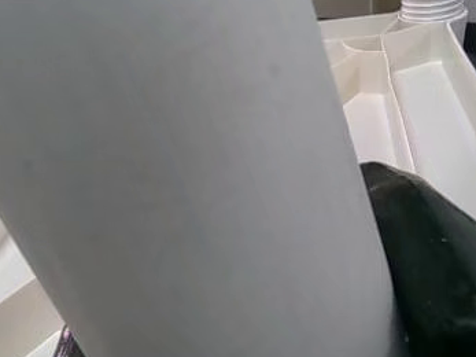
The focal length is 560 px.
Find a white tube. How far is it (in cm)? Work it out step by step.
Pixel: (109, 28)
Opposite edges: (8, 227), (320, 45)
Apparent size = √((320 - 8)² + (227 - 45)²) = 361 px
True size ≈ 3.8 cm
Depth = focal length · true size / apparent size = 560 · 3.8 / 361 = 5.9 cm
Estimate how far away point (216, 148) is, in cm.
5.3
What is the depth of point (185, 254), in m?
0.05
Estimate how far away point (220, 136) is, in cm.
5.3
